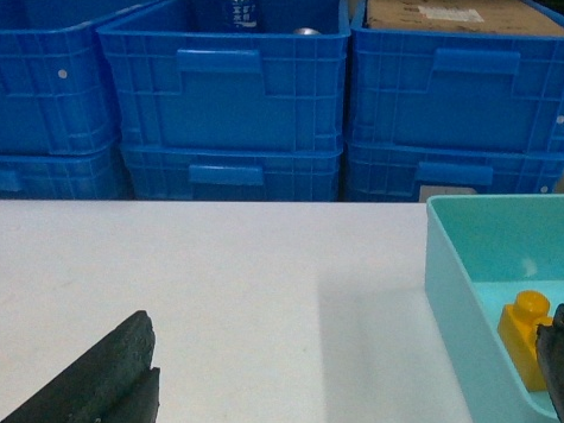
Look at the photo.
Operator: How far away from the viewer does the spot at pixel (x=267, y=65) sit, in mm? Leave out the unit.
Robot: 599
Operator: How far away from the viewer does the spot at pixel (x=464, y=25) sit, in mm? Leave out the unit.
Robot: 686
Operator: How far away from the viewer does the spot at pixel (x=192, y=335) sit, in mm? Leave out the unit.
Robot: 445
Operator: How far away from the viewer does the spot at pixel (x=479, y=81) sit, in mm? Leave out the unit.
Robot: 612
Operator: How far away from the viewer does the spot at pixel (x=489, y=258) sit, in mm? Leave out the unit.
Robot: 476
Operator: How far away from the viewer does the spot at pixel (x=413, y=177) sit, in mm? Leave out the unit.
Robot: 691
